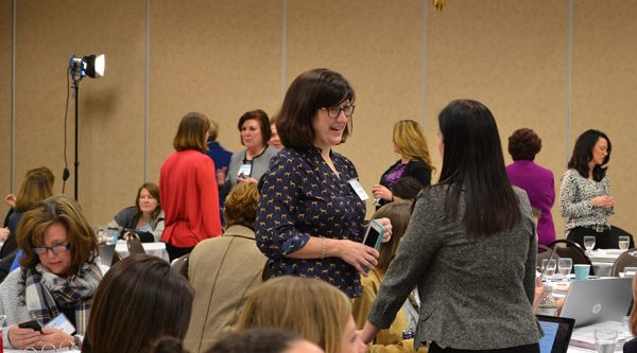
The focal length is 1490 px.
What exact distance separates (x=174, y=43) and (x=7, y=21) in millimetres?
2285

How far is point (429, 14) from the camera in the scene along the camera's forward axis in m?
15.9

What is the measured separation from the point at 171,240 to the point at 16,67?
7.92 meters

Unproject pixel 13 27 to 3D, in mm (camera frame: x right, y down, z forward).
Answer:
(-3640, -1785, 17755)

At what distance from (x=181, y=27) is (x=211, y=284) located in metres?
11.0

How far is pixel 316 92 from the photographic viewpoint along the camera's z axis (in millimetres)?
4893

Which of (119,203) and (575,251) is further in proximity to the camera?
(119,203)

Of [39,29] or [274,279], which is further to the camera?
[39,29]

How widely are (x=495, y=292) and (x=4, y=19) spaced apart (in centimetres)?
1430

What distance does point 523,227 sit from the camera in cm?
441

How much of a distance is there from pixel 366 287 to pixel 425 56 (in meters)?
10.6

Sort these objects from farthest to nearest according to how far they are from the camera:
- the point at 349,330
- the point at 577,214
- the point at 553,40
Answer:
the point at 553,40, the point at 577,214, the point at 349,330

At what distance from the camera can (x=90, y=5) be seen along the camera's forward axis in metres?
17.2

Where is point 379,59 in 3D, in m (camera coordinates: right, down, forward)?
(0.66, -1.26, 16.08)

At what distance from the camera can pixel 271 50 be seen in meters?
16.6

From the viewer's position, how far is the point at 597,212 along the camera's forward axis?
11826mm

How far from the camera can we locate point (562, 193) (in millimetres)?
11780

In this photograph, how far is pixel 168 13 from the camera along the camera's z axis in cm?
1692

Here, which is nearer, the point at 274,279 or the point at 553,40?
the point at 274,279

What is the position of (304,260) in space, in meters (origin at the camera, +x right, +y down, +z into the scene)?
(-0.05, 0.27, 4.88)

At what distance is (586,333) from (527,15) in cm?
978

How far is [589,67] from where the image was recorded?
49.3ft

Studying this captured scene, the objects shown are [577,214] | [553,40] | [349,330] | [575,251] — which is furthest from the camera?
[553,40]
